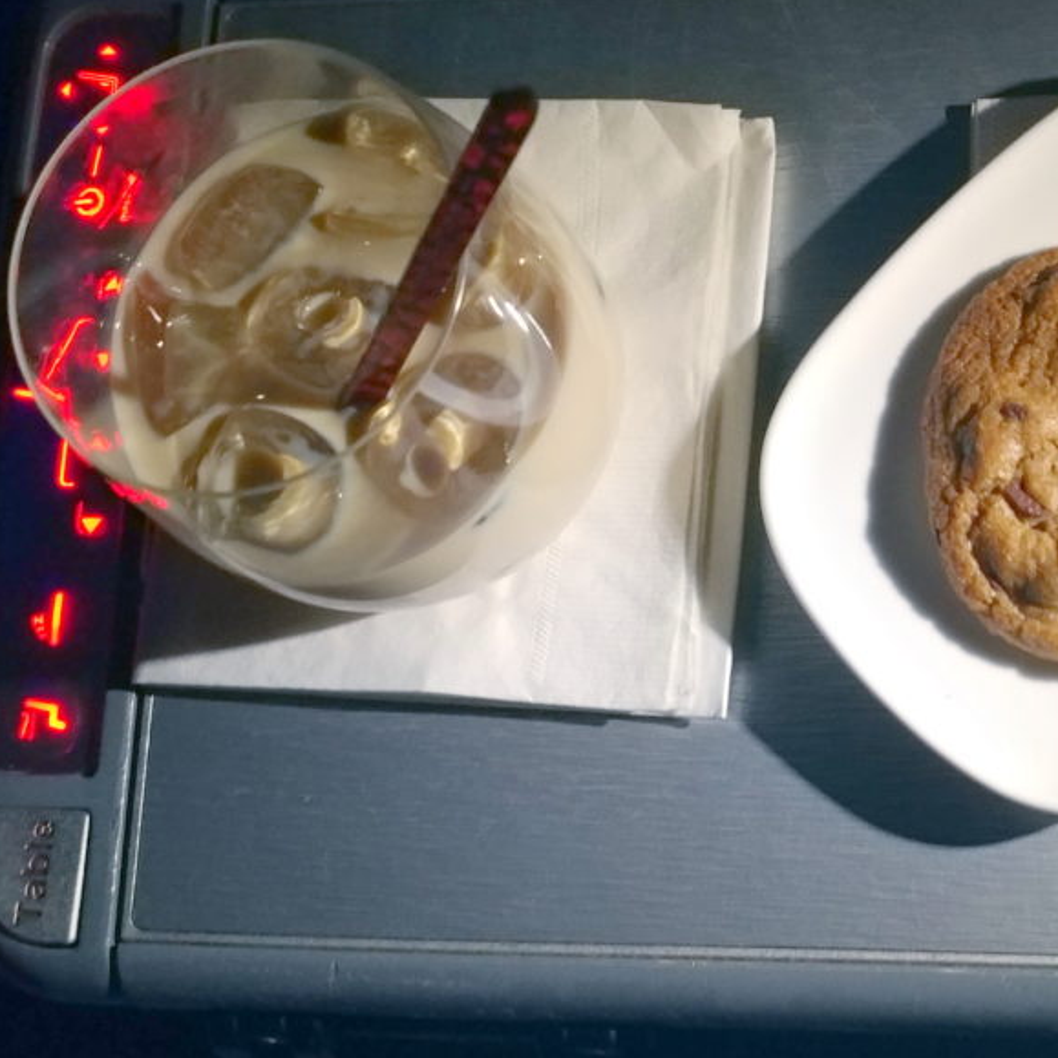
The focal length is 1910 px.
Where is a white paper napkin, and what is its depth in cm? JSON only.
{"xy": [645, 494], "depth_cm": 38.6}
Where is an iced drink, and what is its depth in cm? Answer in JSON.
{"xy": [298, 340], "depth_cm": 33.4}
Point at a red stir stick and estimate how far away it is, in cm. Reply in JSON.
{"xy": [444, 243], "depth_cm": 30.4}
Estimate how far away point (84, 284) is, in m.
0.358
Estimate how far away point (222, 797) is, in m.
0.398
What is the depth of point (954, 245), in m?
0.389
